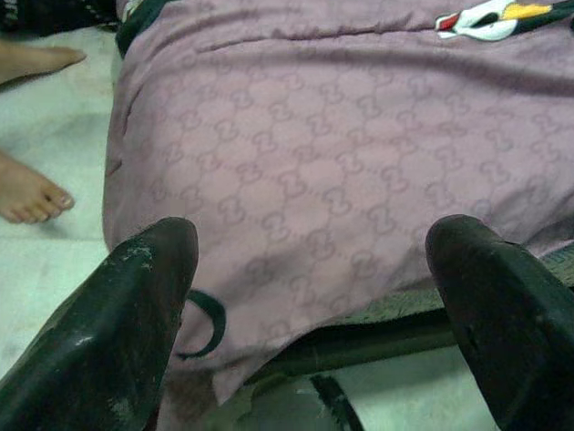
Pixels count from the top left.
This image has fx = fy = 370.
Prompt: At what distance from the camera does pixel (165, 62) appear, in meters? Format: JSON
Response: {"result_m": 0.245}

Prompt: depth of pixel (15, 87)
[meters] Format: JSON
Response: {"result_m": 0.845}

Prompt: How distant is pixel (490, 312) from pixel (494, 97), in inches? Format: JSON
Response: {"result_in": 7.6}

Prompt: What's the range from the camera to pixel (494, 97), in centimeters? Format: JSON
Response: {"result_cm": 22.0}

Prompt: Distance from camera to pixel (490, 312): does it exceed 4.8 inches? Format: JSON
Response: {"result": false}

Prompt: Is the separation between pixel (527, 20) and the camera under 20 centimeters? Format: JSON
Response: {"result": false}

